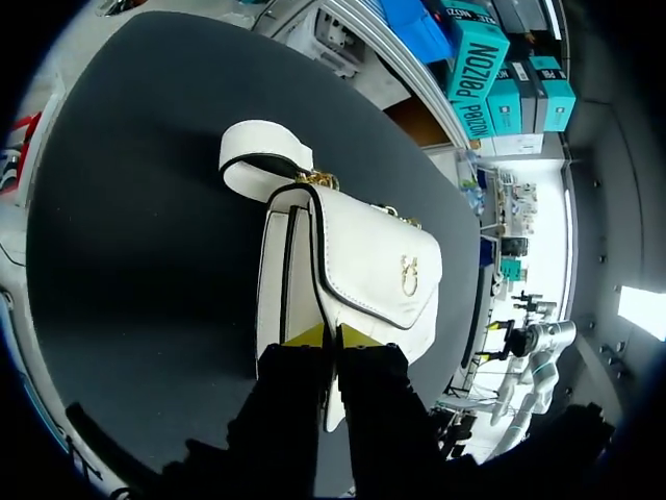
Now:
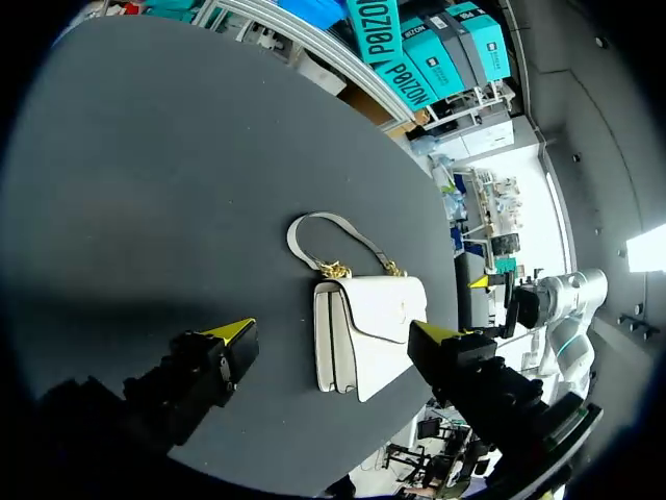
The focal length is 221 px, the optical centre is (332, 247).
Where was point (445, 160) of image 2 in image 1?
[472, 156]
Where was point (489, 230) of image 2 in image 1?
[501, 230]
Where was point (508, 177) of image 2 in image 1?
[528, 183]
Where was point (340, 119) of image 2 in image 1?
[447, 207]
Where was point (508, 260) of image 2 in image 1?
[513, 262]
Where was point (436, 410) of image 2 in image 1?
[428, 395]
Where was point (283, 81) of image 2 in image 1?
[427, 184]
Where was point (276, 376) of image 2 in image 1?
hidden
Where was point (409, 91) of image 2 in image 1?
[474, 125]
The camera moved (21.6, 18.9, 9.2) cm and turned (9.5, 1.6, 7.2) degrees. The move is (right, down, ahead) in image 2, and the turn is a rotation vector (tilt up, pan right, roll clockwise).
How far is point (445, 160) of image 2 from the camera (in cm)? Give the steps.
In image 1: (472, 156)
Lens distortion: too large to triangulate
Depth by eye ≈ 405.8 cm
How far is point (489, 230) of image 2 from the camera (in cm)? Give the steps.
In image 1: (501, 230)
Lens distortion: too large to triangulate
Depth by eye ≈ 401.8 cm
